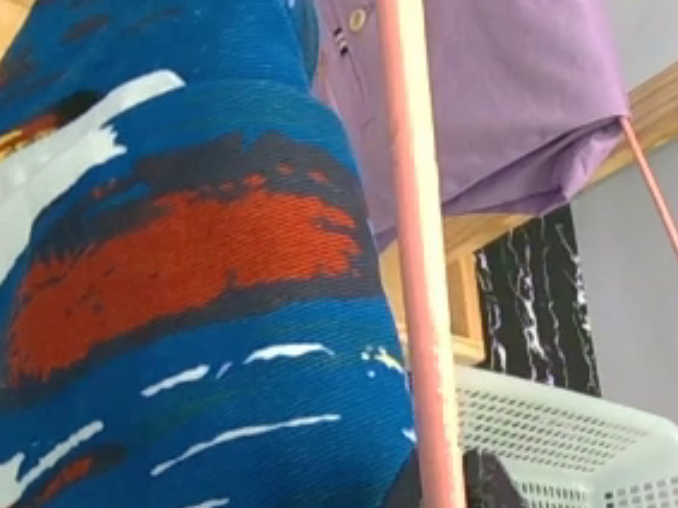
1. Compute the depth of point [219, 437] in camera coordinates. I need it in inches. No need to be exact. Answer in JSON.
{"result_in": 6}
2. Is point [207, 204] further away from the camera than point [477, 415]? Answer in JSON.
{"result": false}
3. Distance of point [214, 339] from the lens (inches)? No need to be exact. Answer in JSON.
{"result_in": 6}
